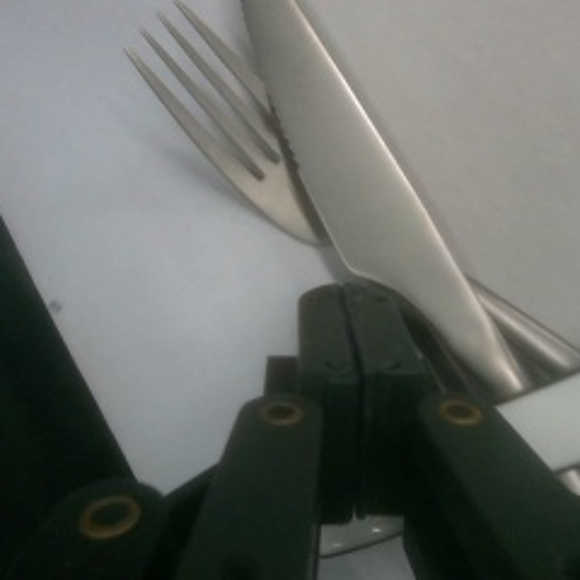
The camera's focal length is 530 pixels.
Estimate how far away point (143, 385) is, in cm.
11.9
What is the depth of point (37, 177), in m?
0.137
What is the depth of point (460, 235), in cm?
12.2
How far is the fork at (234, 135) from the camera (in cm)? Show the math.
True size ≈ 2.0 cm
Edge pixels: (208, 157), (268, 108)
Size in the image = √((268 − 208)² + (157 − 108)²) = 77 px
Distance from the camera = focal length × true size ÷ size in the image = 530 × 2.0 ÷ 77 = 13.8 cm
